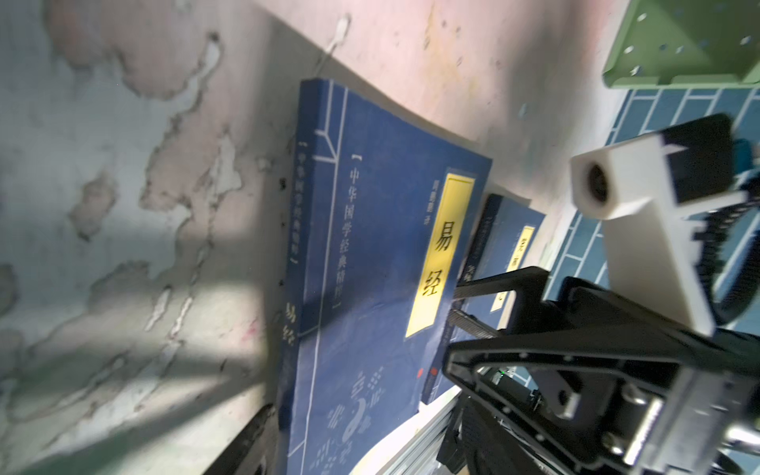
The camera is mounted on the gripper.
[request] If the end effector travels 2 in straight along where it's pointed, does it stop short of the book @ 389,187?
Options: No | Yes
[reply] No
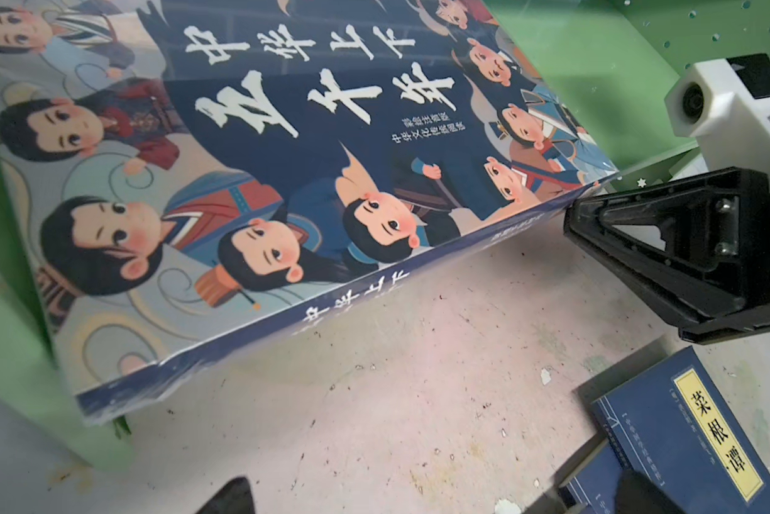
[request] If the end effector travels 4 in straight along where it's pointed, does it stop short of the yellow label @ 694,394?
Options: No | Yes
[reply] Yes
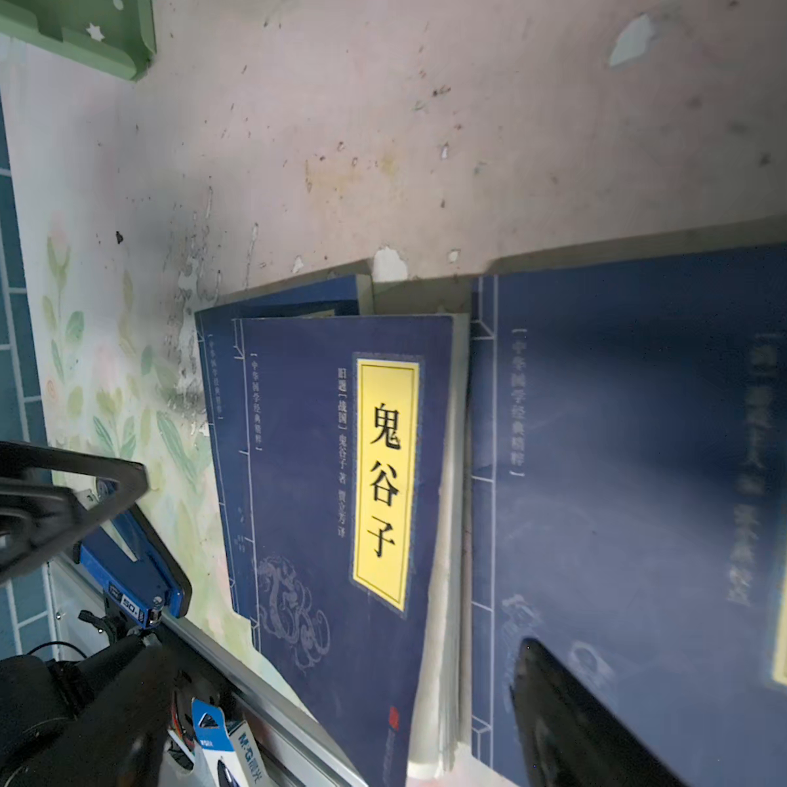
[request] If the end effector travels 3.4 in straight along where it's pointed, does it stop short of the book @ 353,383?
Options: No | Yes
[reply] Yes
